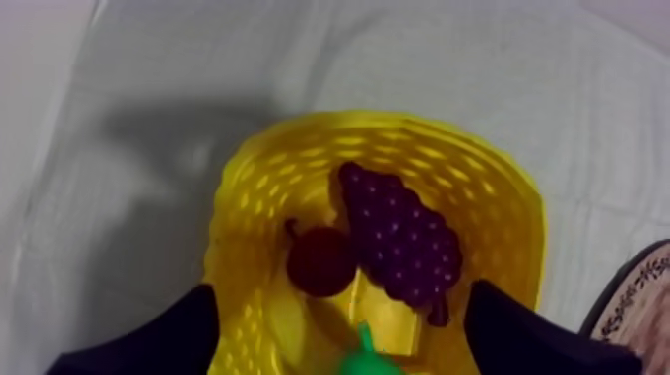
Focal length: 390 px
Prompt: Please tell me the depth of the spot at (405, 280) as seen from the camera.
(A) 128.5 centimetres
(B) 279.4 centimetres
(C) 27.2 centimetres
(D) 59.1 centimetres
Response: C

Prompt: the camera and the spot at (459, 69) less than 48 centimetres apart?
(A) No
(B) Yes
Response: B

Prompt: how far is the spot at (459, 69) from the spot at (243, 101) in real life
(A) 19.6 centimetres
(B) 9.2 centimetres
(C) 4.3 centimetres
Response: A

